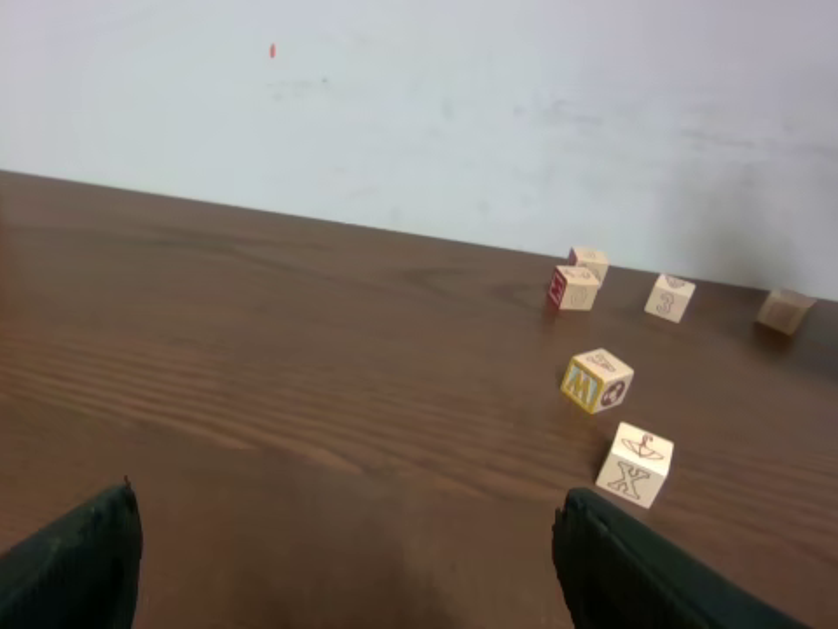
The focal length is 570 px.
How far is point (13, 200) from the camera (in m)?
0.604
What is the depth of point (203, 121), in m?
0.592
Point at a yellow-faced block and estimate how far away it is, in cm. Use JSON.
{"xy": [596, 380], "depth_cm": 37.4}
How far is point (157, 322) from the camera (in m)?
0.433
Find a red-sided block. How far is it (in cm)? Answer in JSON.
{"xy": [571, 287], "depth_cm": 48.6}
